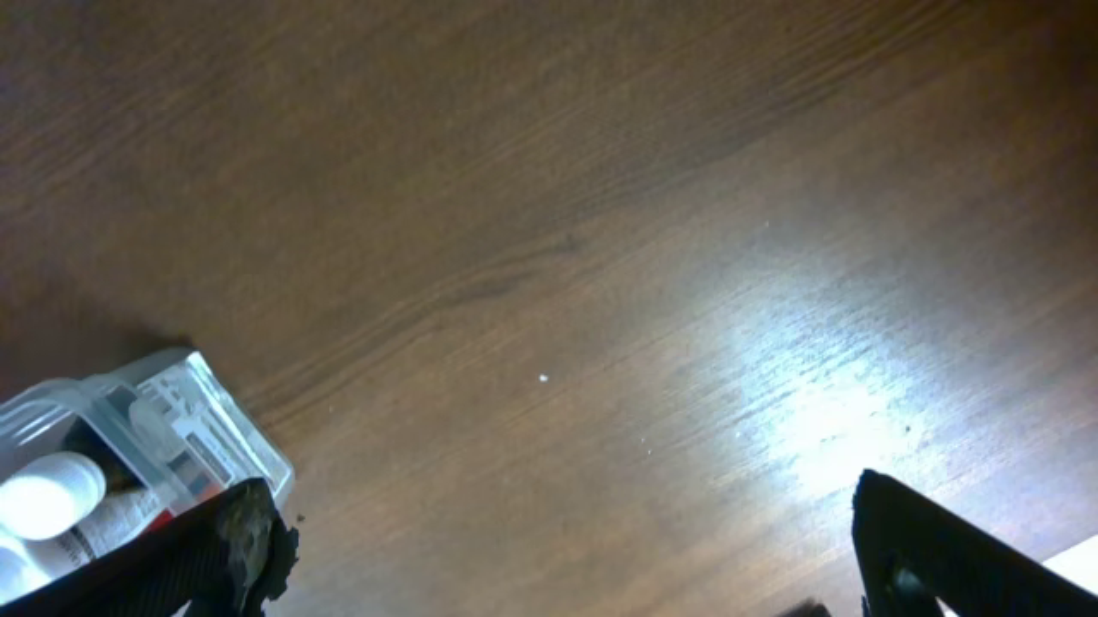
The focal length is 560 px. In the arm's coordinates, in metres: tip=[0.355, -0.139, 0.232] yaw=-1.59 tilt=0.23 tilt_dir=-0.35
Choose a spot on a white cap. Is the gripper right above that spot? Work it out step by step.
White cap: pixel (52, 494)
Going straight down, the gripper lands at: (516, 279)
Offset right in the image: about -0.187 m
Offset up in the image: about -0.067 m
Image right, in the arm's axes = (cos(yaw), sin(yaw)) = (cos(-1.59), sin(-1.59)) = (-0.019, -1.000)
Image up, in the arm's axes = (-sin(yaw), cos(yaw)) = (1.000, -0.019)
Move = offset right * image right + offset up * image up = -0.187 * (-0.019, -1.000) + (-0.067) * (1.000, -0.019) = (-0.063, 0.188) m
New position = tip + move = (0.355, -0.139) + (-0.063, 0.188) = (0.292, 0.049) m
Length of the move = sqrt((-0.063)^2 + 0.188^2) = 0.198 m
Lined up (within 0.02 m)? 0.198 >= 0.02, so no
